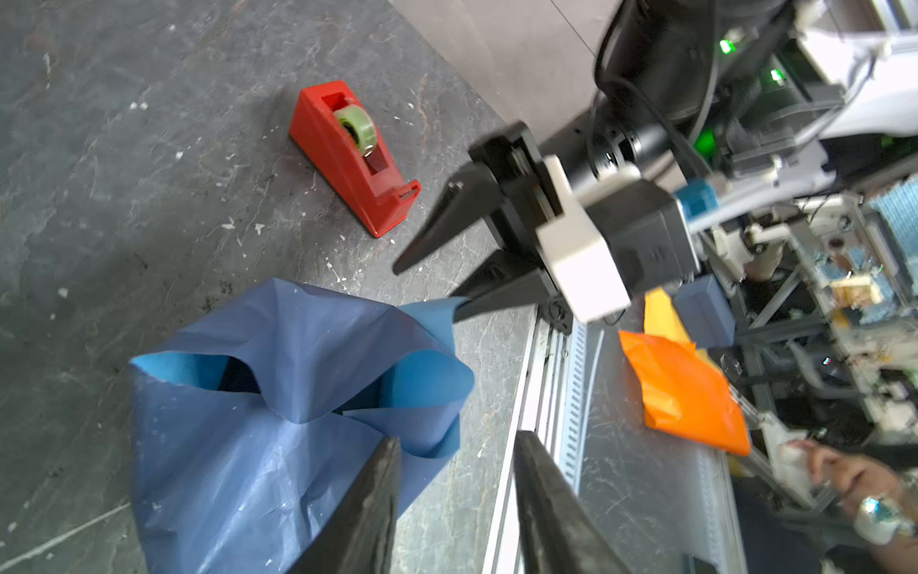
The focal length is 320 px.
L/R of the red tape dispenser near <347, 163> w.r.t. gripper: left
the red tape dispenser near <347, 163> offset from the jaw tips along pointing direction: 11.6 in
